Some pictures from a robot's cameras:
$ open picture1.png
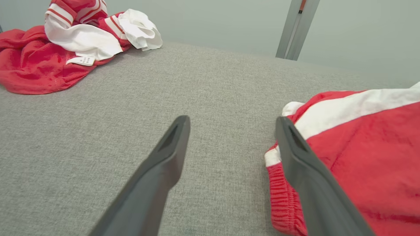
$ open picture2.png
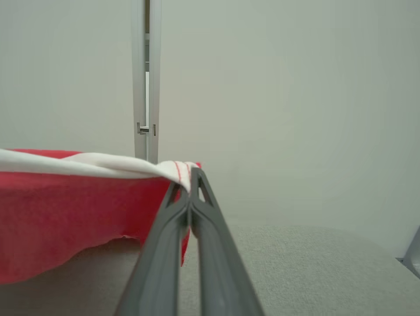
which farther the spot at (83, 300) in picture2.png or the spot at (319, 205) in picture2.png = The spot at (319, 205) in picture2.png.
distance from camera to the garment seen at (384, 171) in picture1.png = 16.1 centimetres.
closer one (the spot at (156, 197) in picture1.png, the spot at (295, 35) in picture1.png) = The spot at (156, 197) in picture1.png.
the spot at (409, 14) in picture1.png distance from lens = 57.7 centimetres.
